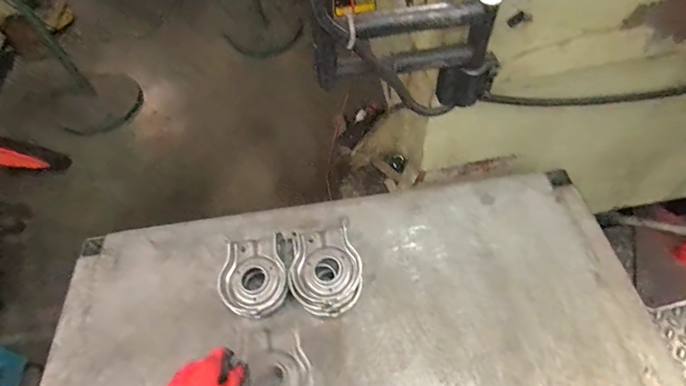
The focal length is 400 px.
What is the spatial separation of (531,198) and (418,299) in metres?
0.27

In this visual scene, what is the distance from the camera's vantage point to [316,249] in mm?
618

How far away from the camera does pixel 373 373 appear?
0.56 metres

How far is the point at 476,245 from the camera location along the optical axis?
2.156 ft

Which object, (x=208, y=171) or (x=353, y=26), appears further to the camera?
(x=208, y=171)

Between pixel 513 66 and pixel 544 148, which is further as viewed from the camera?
pixel 544 148

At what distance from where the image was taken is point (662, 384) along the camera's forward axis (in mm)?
524

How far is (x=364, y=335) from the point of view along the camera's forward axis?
59.1cm

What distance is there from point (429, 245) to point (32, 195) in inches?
73.83

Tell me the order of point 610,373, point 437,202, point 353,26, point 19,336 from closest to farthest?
point 353,26
point 610,373
point 437,202
point 19,336

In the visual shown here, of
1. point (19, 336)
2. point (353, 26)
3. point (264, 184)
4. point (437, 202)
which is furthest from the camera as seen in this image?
point (264, 184)

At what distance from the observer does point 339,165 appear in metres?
1.49

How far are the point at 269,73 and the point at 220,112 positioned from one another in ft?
1.08

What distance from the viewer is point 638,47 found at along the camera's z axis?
22.10 inches

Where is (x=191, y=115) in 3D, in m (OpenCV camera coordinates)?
(-0.811, -0.417, 2.126)

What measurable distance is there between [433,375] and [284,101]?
174.7 cm

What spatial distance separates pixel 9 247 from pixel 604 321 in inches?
80.30

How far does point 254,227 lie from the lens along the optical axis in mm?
708

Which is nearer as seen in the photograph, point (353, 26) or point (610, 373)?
point (353, 26)

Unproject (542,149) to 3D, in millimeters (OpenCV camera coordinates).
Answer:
(386, -85, 769)

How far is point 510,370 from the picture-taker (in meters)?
0.55

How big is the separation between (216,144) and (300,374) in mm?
1774

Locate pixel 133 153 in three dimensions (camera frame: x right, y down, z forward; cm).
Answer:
(-106.7, -20.2, 202.5)
